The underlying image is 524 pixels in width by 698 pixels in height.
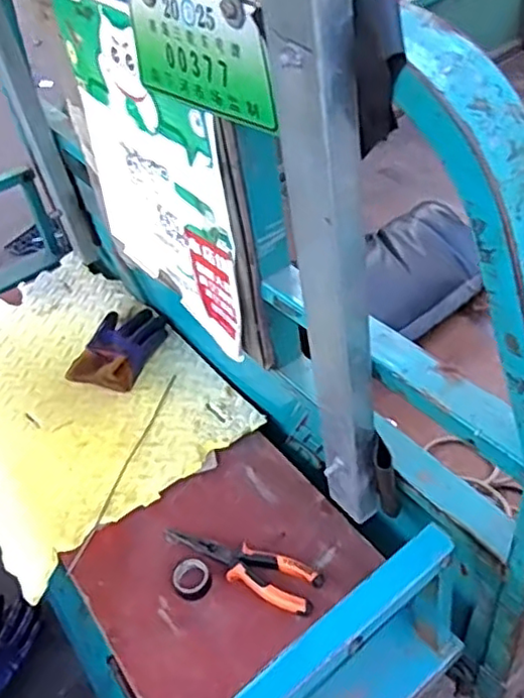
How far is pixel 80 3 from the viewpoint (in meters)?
0.650

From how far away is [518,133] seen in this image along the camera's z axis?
0.367 m

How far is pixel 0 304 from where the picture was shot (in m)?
1.180

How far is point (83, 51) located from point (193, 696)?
692mm

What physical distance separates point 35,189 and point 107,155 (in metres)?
0.475

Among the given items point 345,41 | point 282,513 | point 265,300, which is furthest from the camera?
point 282,513

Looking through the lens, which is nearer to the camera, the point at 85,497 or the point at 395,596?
the point at 395,596

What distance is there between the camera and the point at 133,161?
0.727 meters

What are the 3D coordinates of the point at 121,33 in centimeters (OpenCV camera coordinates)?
(-13.5, -30.2, 61.9)

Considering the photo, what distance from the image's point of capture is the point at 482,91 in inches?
14.24

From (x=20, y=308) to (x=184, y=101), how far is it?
0.704 metres

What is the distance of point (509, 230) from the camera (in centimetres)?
36.6

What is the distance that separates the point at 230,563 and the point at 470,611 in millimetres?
272

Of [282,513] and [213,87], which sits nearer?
[213,87]

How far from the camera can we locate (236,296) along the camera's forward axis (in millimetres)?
701

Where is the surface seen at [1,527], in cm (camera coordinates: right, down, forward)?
(-35.4, 24.1, 88.4)

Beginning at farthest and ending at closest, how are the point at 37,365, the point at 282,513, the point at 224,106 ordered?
1. the point at 37,365
2. the point at 282,513
3. the point at 224,106

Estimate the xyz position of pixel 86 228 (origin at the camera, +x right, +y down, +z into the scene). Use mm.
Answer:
(-317, -217, 1168)

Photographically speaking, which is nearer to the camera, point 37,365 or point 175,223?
point 175,223

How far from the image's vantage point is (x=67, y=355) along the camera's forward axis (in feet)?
3.487

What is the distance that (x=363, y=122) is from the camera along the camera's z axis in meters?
0.407

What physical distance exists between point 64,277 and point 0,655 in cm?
66.8

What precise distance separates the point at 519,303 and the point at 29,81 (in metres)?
0.860
